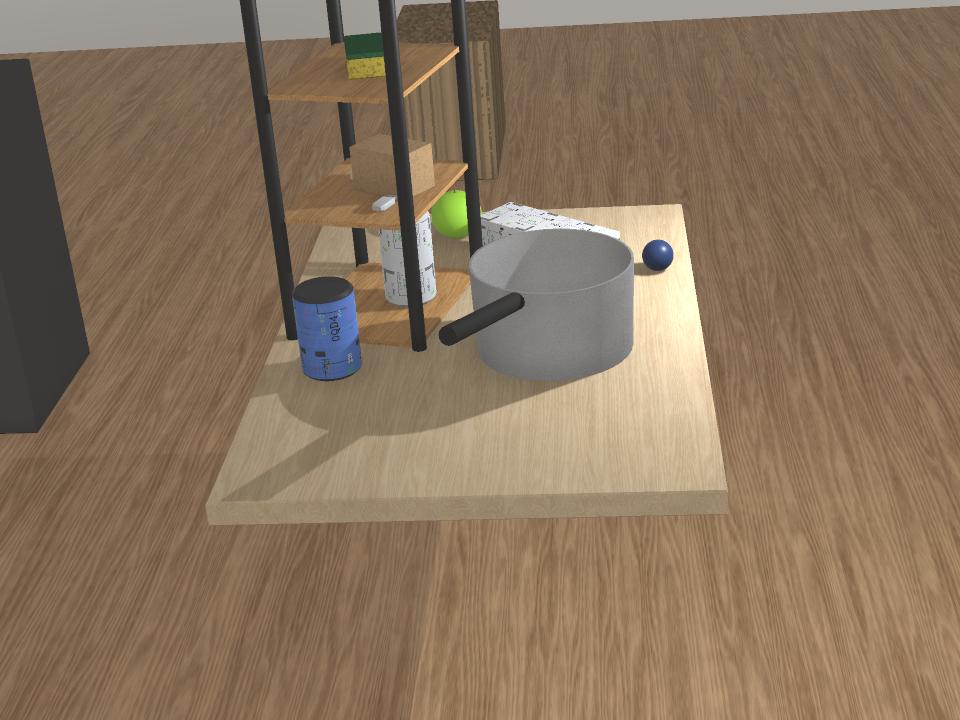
Measured from the camera, the closer of the can at (327, 328) and the point at (7, 690) is the can at (327, 328).
Measured from the camera, the closer of the point at (456, 664) and the USB stick at (384, 203) is the USB stick at (384, 203).
Measured from the camera, the closer of the point at (894, 682) and the point at (349, 40) is the point at (349, 40).
